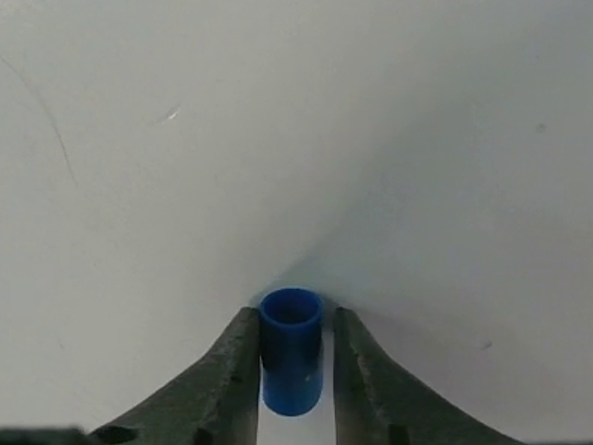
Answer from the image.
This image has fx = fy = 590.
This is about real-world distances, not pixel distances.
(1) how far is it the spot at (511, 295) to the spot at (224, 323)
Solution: Approximately 2.9 inches.
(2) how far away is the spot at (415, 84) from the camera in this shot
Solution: Approximately 4.7 inches.
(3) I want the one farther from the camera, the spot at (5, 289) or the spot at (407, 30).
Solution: The spot at (5, 289).
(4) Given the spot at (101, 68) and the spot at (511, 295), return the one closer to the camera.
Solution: The spot at (101, 68).
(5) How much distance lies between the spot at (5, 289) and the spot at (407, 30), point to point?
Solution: Approximately 4.4 inches.
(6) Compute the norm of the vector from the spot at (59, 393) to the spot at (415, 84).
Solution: Approximately 5.0 inches.
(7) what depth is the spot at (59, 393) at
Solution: Approximately 6.5 inches.
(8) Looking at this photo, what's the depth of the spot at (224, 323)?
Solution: Approximately 6.0 inches.
